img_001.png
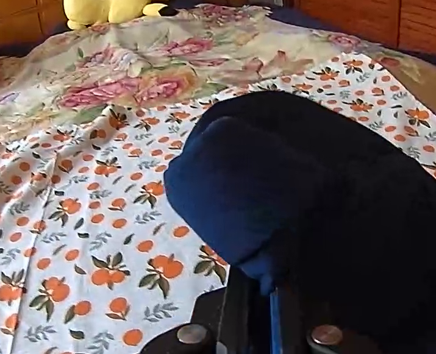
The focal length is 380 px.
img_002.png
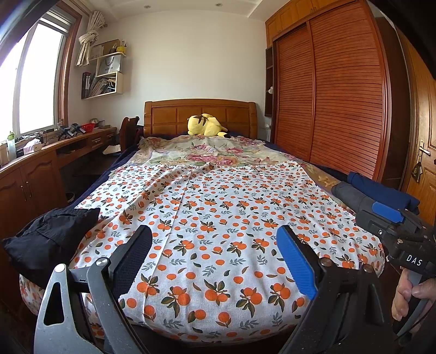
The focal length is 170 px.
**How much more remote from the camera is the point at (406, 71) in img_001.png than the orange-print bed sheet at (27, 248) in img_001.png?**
It's 23.0 cm farther away.

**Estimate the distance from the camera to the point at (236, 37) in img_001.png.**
Roughly 115.1 cm from the viewpoint.

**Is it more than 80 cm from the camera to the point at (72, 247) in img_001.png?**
Nope

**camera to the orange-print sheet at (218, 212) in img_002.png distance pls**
Close to 55.5 cm.

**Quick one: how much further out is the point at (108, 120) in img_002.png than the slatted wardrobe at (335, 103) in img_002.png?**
Estimated 97.4 cm.

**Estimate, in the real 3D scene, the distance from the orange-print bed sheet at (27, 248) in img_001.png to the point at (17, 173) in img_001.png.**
I get 19.0 cm.

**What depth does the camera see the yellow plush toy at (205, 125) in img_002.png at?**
It's roughly 171.9 cm from the lens.

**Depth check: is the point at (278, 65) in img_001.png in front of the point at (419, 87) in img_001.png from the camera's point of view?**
Nope

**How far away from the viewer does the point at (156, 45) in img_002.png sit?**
It's 153.7 cm away.

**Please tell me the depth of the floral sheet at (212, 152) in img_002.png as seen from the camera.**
I'd estimate 131.6 cm.

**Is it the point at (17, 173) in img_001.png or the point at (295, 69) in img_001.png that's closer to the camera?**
The point at (17, 173) in img_001.png is closer to the camera.

